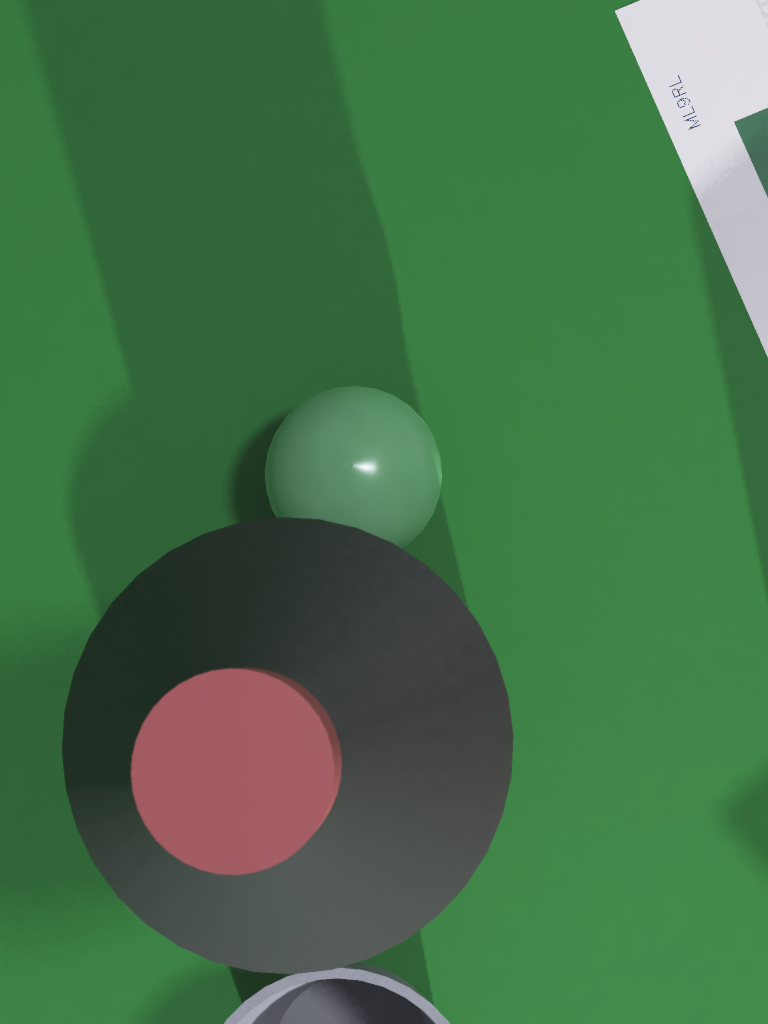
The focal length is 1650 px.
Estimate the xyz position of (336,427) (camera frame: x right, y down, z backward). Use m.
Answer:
(-0.015, -0.026, -0.506)

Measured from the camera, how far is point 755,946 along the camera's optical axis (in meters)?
0.54

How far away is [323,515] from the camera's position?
506 mm

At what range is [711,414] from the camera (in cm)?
55.5

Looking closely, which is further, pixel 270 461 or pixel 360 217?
pixel 360 217

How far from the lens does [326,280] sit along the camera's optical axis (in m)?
0.56

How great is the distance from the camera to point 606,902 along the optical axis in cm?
54.3

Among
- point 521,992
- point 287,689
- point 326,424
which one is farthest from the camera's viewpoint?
point 521,992

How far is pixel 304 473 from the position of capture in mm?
506

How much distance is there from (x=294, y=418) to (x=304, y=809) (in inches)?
11.24

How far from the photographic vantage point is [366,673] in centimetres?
28.1

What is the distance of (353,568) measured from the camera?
30.8 centimetres

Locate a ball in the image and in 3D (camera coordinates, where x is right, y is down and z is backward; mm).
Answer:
(356, 464), at (-8, -14, -502)

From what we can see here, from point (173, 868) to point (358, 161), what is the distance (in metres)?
0.34

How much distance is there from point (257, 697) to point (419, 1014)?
0.33 meters

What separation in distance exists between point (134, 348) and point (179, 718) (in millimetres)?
338

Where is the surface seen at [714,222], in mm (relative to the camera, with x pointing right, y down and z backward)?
(112, -98, -561)

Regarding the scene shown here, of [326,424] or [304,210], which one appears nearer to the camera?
[326,424]
